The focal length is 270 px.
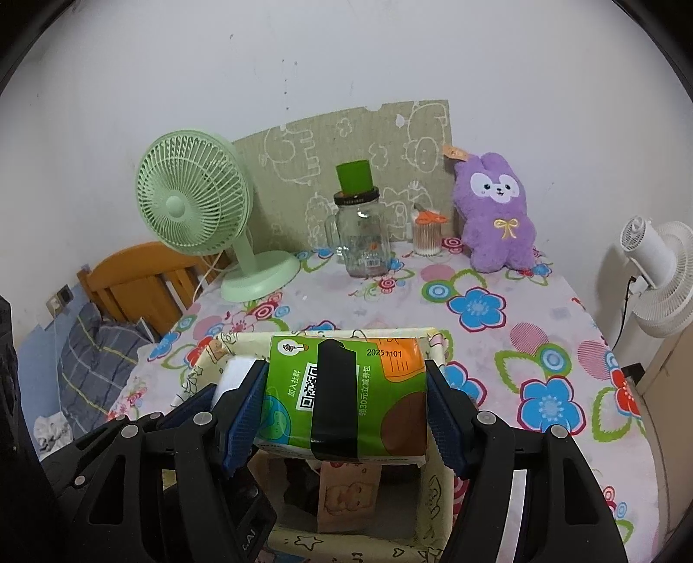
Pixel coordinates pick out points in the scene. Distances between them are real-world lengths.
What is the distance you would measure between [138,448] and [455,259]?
0.475 meters

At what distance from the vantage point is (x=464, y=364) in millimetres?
260

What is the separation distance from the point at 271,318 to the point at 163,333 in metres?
0.742

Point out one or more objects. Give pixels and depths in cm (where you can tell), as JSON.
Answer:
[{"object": "green desk fan", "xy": [195, 208], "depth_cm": 32.2}, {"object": "purple plush rabbit", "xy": [497, 216], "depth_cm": 35.4}, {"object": "white fan", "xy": [658, 277]}, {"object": "flowered tablecloth", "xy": [519, 328], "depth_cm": 27.7}, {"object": "cotton-swab tub", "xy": [427, 236], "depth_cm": 44.5}, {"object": "green tissue pack", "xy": [381, 398], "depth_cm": 9.9}]

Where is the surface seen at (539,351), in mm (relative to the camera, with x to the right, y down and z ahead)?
(224, 63, 242)

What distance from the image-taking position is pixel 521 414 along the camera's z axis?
0.629 feet

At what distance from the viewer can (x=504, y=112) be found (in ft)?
1.132

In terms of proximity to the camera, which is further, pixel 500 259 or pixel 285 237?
pixel 285 237

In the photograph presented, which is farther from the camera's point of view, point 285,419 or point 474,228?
point 474,228

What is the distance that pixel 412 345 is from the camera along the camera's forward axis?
4.50 inches

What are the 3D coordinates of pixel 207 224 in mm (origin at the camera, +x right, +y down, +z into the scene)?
(-200, -105, 343)

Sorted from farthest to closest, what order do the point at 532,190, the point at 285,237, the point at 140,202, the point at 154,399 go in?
the point at 285,237, the point at 532,190, the point at 140,202, the point at 154,399

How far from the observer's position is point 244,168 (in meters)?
0.328

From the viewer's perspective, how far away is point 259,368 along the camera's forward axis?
0.348ft

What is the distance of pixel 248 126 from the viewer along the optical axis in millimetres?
442

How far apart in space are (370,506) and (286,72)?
0.627 meters

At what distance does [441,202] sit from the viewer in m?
0.482

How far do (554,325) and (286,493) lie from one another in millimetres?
353
